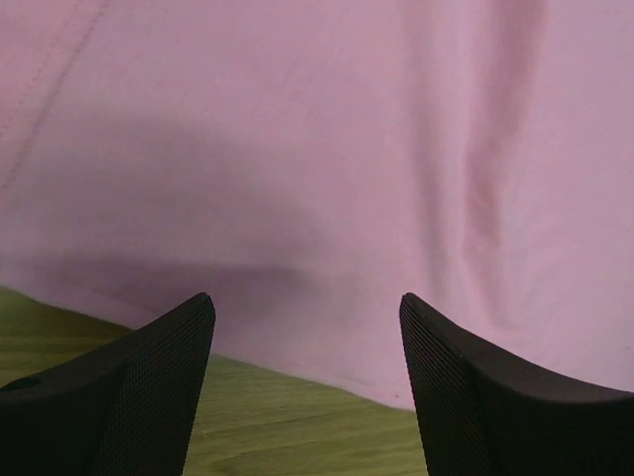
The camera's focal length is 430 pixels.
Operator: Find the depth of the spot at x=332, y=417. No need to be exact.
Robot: Approximately 197mm.
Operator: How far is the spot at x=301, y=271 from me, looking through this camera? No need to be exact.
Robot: Approximately 173mm.
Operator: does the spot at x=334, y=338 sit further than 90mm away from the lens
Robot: Yes.
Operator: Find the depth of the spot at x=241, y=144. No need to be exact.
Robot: Approximately 151mm.
